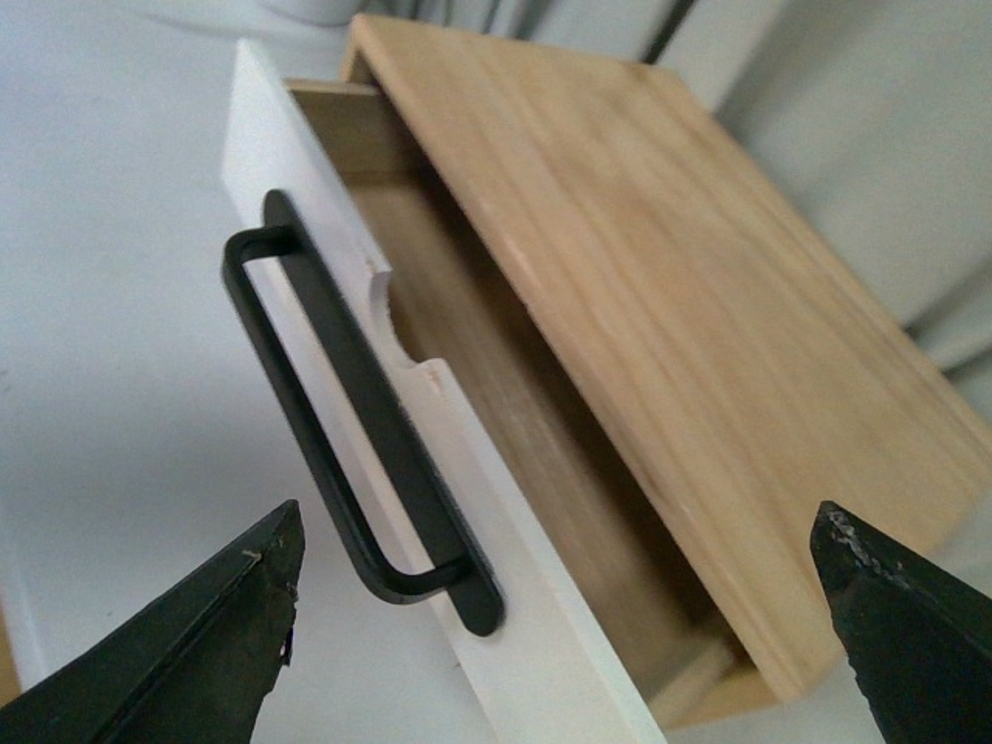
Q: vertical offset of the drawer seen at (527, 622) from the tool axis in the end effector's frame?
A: down 0.099 m
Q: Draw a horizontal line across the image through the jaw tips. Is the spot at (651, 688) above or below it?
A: below
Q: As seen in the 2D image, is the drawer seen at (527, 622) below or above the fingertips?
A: below
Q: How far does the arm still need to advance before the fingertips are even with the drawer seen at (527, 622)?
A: 0.058 m
